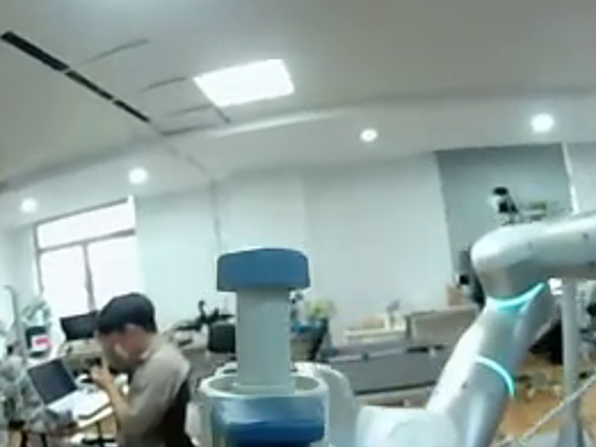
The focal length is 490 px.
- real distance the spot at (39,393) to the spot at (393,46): 10 feet
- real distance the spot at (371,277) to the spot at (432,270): 2 feet
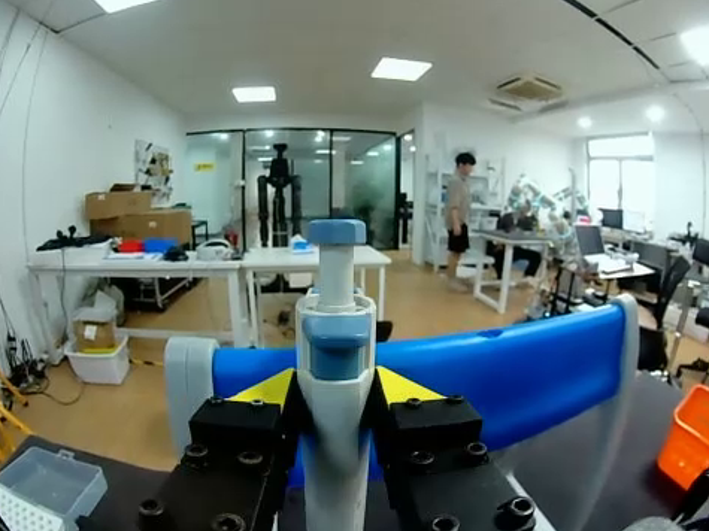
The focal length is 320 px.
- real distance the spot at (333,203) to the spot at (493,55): 13 feet
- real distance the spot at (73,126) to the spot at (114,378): 7 feet
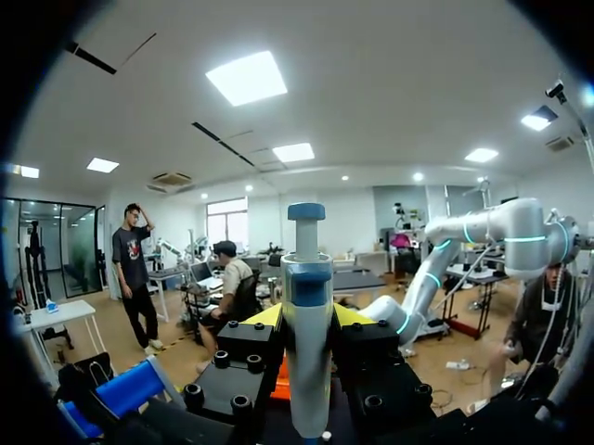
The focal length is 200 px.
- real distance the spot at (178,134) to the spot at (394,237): 17 feet
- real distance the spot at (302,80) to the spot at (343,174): 9 feet
